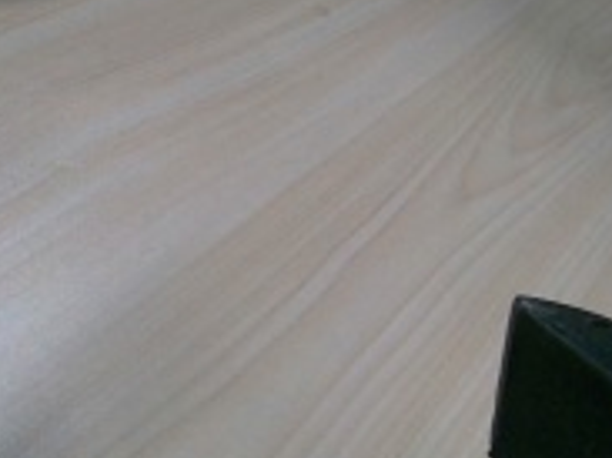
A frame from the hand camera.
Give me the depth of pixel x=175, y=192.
19 centimeters

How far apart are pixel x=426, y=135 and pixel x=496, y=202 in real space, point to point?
3 centimeters

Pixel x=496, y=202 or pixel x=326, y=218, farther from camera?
pixel x=496, y=202

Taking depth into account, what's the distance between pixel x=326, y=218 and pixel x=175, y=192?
4 centimeters

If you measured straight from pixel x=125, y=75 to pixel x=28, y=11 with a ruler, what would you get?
3 centimeters

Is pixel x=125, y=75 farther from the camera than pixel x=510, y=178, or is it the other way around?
pixel x=510, y=178

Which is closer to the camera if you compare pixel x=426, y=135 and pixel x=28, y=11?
pixel x=28, y=11

